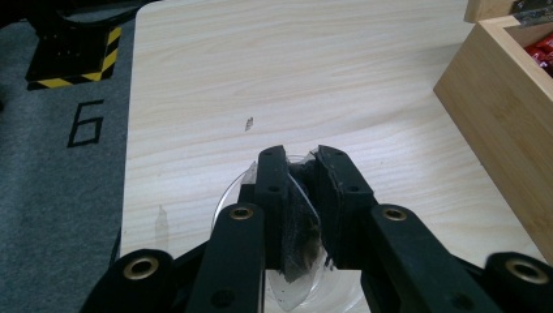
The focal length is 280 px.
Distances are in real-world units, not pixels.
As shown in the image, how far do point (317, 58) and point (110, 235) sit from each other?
0.841 metres

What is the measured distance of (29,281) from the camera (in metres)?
0.790

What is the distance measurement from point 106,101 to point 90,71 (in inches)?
7.50

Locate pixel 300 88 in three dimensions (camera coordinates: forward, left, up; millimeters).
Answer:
(281, -24, 68)

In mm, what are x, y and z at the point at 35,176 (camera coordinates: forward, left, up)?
(952, 817, -68)

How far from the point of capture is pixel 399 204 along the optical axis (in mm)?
219

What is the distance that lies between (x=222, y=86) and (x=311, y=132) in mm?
103

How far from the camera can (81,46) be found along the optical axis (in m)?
1.240

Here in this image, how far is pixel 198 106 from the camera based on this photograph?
27.4 centimetres

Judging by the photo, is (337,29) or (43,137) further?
(43,137)

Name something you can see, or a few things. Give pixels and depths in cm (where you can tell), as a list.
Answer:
- clear glass [223,197]
- wooden TEA box [501,123]: 20.8 cm
- clear sachet [299,238]

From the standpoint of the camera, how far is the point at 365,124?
0.257 meters

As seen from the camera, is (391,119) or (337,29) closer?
(391,119)

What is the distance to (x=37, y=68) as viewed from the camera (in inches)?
46.70

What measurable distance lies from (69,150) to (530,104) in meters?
1.217

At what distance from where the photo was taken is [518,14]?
21.2 centimetres

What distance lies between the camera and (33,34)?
4.375 feet

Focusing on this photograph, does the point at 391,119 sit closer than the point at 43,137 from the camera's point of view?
Yes
